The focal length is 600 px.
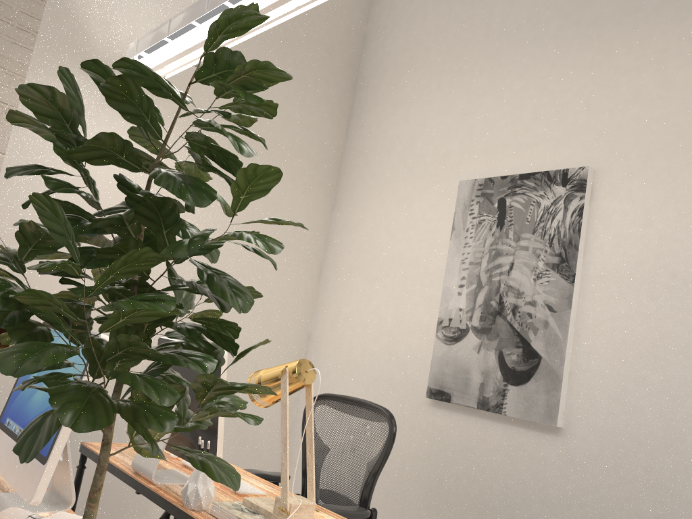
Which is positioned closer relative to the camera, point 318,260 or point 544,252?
point 544,252

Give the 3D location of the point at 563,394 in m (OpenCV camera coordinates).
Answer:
(0.95, 0.55, 2.61)

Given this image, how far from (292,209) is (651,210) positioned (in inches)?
83.1

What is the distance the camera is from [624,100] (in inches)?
108

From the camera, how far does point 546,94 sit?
3.06m

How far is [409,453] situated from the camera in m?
3.17

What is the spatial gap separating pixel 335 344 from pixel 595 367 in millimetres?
1658

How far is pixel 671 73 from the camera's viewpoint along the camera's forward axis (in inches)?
103

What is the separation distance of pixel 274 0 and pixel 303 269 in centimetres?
212

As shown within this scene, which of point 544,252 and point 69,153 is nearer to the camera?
point 69,153

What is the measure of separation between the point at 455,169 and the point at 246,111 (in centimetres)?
260

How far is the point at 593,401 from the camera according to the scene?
254 centimetres

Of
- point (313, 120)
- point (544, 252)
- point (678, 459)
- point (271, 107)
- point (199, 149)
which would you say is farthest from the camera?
point (313, 120)

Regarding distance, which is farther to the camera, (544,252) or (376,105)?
(376,105)

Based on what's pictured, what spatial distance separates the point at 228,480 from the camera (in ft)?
2.83

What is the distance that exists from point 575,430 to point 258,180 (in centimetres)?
223

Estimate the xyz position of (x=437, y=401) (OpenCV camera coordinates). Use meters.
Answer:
(0.48, 0.69, 3.12)

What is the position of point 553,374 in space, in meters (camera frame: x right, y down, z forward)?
(0.92, 0.46, 2.64)

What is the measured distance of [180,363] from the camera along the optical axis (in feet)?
2.62

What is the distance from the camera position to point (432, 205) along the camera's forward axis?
136 inches

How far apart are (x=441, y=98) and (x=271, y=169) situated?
3020 mm

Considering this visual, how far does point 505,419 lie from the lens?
111 inches

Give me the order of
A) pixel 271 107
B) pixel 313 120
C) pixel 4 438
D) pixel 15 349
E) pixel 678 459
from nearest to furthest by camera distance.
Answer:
1. pixel 15 349
2. pixel 271 107
3. pixel 4 438
4. pixel 678 459
5. pixel 313 120
